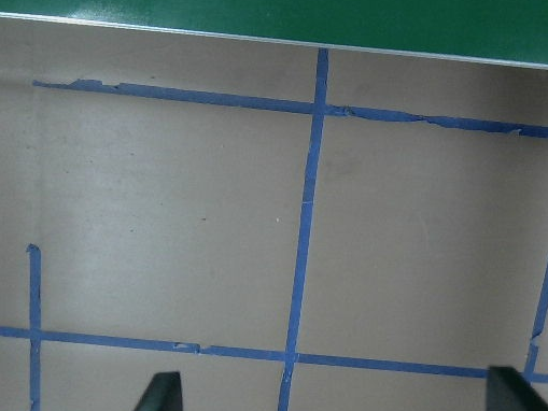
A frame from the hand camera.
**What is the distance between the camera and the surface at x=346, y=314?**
0.478 m

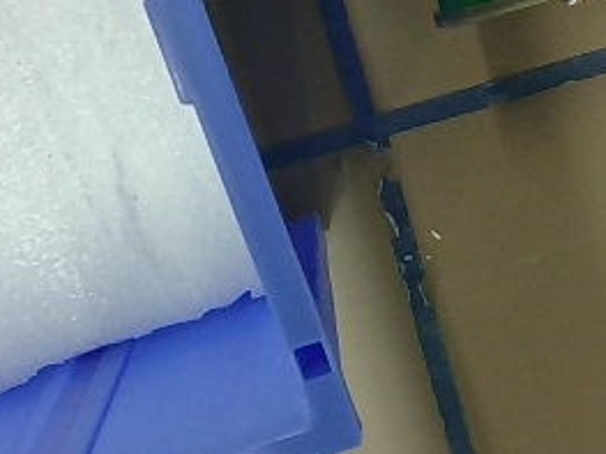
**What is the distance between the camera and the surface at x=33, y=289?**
0.413 m

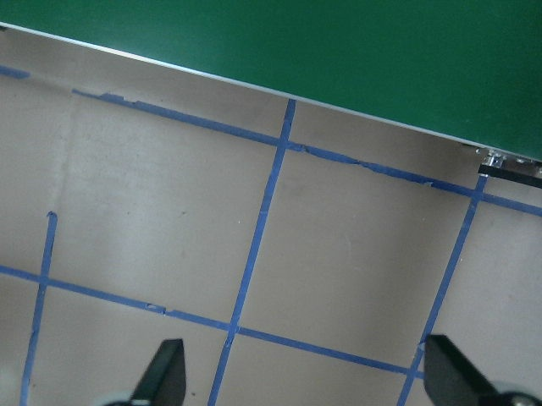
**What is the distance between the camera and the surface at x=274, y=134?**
0.455 m

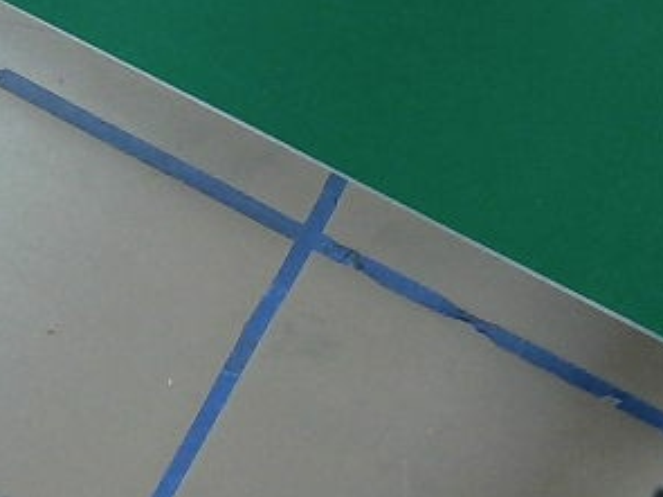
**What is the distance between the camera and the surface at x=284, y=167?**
0.523 m

